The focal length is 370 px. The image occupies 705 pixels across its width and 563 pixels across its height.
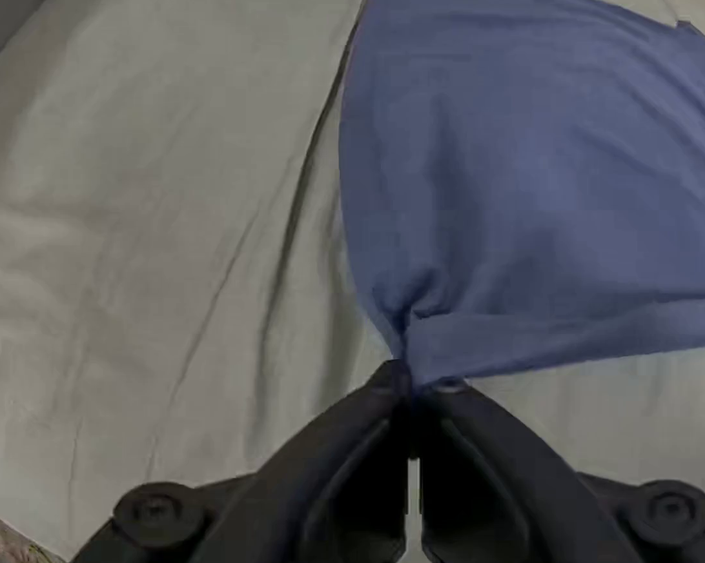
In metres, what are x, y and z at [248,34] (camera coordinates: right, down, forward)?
(-0.107, -0.223, 0.282)

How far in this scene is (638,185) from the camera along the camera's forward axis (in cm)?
23.3

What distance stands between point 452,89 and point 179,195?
22.3cm

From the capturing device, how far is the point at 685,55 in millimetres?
289

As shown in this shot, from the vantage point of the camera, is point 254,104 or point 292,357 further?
point 254,104

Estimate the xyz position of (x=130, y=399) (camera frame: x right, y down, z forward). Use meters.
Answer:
(-0.136, 0.076, 0.196)

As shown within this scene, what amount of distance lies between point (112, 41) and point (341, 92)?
0.285m

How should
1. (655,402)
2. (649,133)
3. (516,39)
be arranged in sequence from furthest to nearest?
(516,39)
(649,133)
(655,402)

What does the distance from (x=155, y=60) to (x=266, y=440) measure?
33.1 cm

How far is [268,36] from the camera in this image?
28.0cm

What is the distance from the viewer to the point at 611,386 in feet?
0.656

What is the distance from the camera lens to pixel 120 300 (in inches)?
8.36

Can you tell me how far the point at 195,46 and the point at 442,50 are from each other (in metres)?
0.233

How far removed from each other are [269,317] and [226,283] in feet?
0.111

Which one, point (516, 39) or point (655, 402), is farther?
point (516, 39)

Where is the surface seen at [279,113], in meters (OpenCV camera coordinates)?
(-0.058, -0.122, 0.251)

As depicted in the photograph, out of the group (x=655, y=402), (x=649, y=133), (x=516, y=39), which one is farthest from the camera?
(x=516, y=39)

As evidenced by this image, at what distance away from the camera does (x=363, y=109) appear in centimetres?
25.1

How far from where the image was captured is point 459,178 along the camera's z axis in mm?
234

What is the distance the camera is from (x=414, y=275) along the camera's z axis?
8.39 inches

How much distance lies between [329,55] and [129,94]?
186mm

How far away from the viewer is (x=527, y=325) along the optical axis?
0.208m

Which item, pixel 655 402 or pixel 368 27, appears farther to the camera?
pixel 368 27
